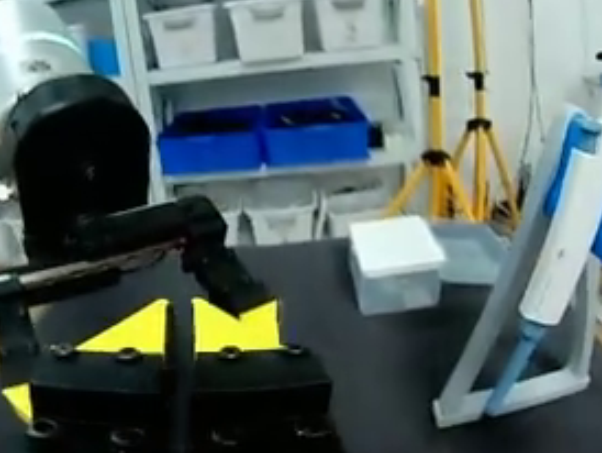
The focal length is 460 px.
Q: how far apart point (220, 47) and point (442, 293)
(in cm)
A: Approximately 155.6 cm.
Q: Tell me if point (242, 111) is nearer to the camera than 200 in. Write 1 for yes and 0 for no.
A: 1
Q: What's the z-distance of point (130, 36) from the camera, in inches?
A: It's about 63.7 in away.
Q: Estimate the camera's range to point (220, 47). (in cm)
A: It's about 179.5 cm away.
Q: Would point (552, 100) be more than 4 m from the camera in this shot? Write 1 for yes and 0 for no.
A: 0
